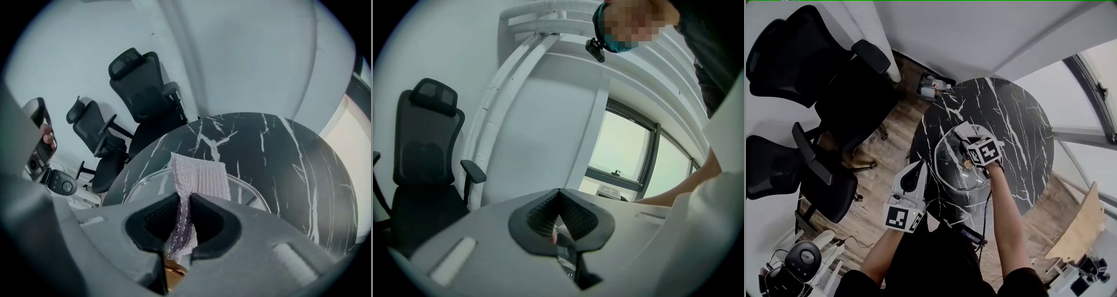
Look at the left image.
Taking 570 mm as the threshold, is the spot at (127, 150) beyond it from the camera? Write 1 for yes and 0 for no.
1

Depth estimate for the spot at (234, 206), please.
63 mm

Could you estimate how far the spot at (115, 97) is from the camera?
692 mm

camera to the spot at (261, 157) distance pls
139 mm

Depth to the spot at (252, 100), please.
315 mm

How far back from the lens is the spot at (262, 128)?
169 mm

